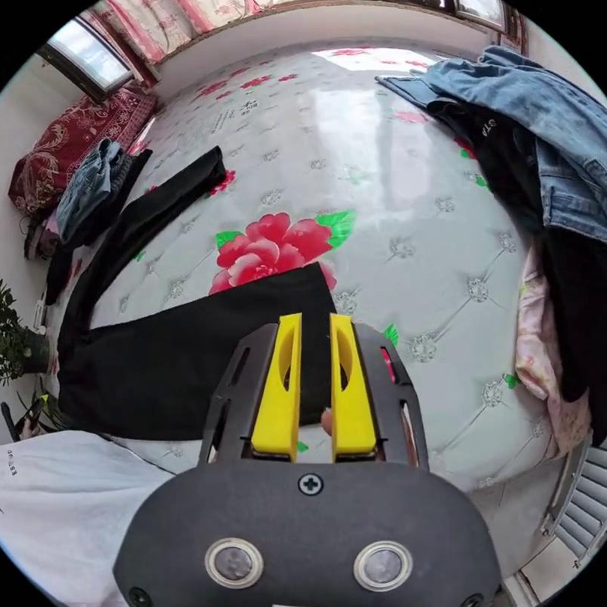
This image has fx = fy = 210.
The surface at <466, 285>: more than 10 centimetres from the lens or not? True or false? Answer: True
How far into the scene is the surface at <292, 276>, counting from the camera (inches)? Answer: 11.4 inches
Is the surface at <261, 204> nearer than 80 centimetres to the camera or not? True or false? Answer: True
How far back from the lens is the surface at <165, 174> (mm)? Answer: 508 millimetres
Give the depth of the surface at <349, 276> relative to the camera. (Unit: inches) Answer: 10.7 inches
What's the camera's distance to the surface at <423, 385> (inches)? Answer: 8.3 inches
